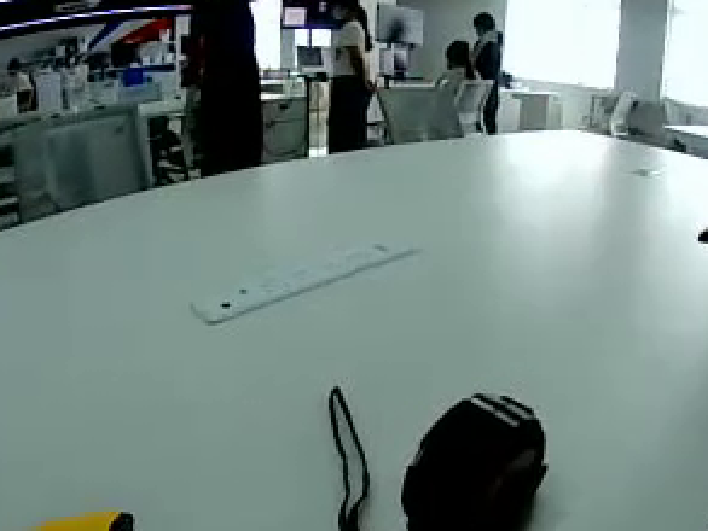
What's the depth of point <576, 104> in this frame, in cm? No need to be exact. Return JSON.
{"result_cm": 557}
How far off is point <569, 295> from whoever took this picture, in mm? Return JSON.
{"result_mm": 552}
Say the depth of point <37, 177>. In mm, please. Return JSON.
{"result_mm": 1362}
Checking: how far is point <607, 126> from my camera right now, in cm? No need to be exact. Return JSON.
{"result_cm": 498}
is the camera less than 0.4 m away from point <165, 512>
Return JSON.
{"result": true}
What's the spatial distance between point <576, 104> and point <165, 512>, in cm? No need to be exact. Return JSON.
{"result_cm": 634}
